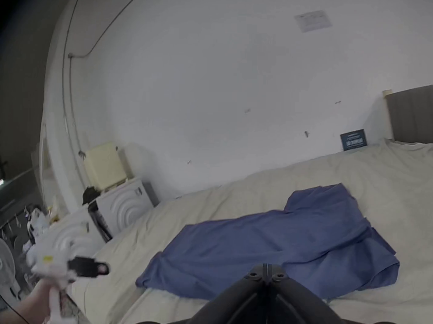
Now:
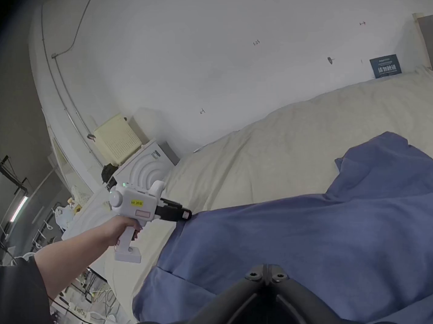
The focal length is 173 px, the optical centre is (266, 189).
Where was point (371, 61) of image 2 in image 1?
[341, 136]
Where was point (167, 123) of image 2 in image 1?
[154, 164]
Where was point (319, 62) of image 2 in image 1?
[297, 134]
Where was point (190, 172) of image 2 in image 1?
[172, 216]
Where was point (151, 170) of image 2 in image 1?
[131, 205]
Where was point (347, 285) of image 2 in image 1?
hidden
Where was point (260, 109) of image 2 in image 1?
[241, 169]
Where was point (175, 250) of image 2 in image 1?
[161, 278]
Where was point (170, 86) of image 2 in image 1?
[165, 131]
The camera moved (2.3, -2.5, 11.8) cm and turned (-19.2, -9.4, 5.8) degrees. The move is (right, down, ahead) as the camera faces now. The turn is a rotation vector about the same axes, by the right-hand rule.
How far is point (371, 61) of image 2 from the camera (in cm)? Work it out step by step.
Same point in image 1: (341, 136)
Lens distortion: too large to triangulate
Depth by eye ≈ 66.6 cm
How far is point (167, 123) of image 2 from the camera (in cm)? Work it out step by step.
Same point in image 1: (154, 164)
Lens distortion: too large to triangulate
Depth by eye ≈ 138.3 cm
